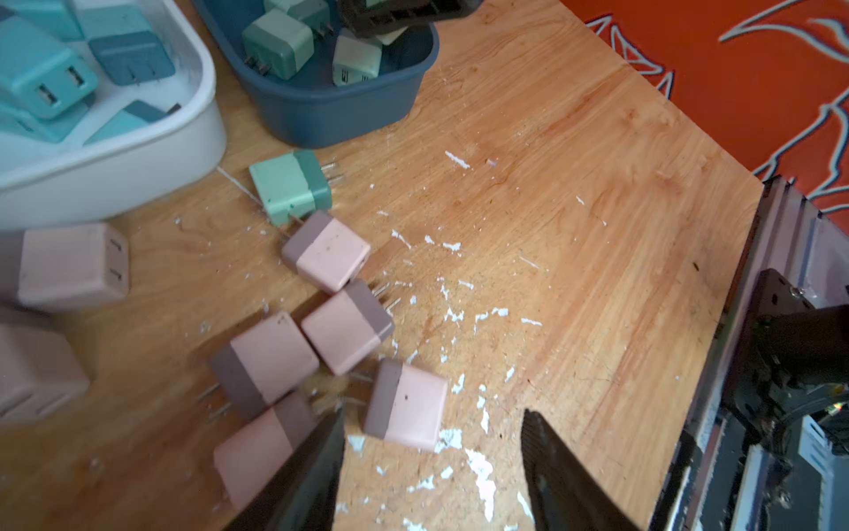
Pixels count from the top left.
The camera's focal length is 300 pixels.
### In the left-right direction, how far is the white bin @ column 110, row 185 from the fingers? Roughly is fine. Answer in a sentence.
For the fingers to line up with the white bin @ column 110, row 185, the hand should shift 18 cm to the left.

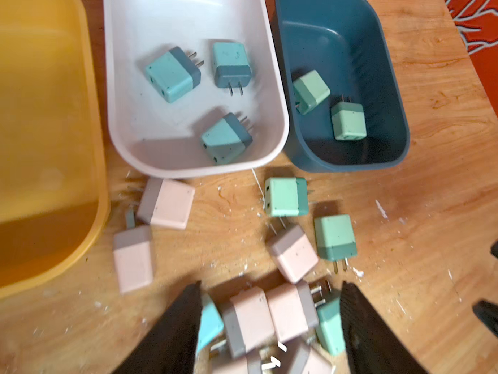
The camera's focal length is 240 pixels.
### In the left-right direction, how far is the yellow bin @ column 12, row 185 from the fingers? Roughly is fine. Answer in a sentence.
For the fingers to line up with the yellow bin, the hand should shift 23 cm to the left.

